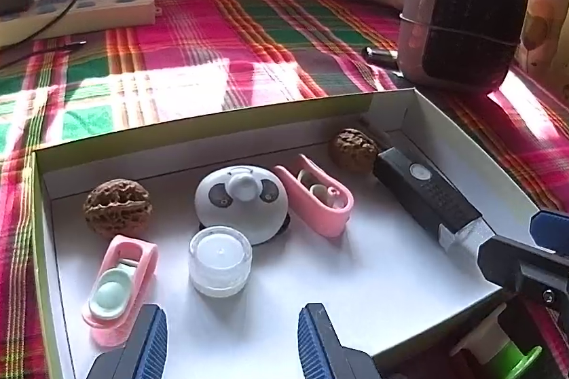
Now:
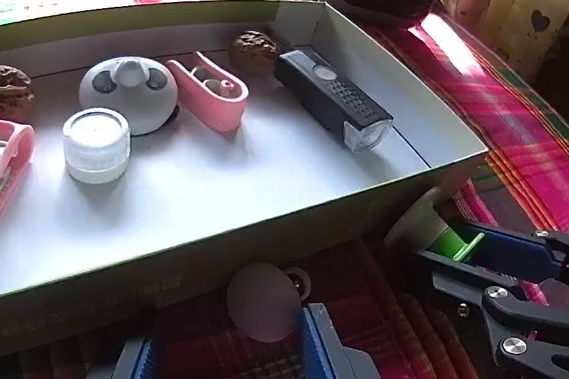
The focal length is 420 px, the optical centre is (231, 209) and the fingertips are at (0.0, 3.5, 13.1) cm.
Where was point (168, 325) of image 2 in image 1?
out of view
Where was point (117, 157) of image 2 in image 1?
[241, 275]
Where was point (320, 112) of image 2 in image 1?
[416, 210]
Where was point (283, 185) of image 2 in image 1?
[389, 291]
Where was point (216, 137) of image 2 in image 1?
[325, 243]
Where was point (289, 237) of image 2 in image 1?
[397, 353]
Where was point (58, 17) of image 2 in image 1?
[165, 124]
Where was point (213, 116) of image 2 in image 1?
[322, 224]
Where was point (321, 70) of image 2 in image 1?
[416, 170]
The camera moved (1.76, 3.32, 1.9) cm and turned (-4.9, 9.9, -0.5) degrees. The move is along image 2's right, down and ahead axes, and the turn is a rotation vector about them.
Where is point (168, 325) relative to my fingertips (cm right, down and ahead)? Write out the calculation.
Match in image 1: out of view, so can't triangulate
Depth by eye ≈ 13.4 cm
Right of the camera ≈ -2.1 cm
Down from the camera ≈ 3.9 cm
Offset = (right, down, depth) − fingertips = (-2.1, 3.9, 13.4) − (0.0, 3.5, 13.1) = (-2.1, 0.4, 0.3) cm
Between the fingers? maybe
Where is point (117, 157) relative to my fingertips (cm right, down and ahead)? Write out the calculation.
Match in image 1: (241, 275)
Lens distortion: small
Corrected for the turn = (241, 275) rotated by (4.9, -9.9, 0.5) degrees = (168, 239)
Parallax in y = 239 − 157 = 82 px
Pixels from centre = 239 − 209 = 30 px
Depth = (focal length × move down − pixels from centre × move ahead) / parallax = (420 × 3.32 − 30 × 1.9) / 82 = (1394.4 − 57) / 82 = 1337.4 / 82 = 16.3 cm
Right of the camera = (x − centre x) × depth / focal length = (117 − 231) × 16.3 / 420 = -4.4 cm
Down from the camera = (y − centre y) × depth / focal length = (157 − 209) × 16.3 / 420 = -2.0 cm
Offset = (right, down, depth) − fingertips = (-4.4, -2.0, 16.3) − (0.0, 3.5, 13.1) = (-4.4, -5.5, 3.2) cm
Between the fingers? no
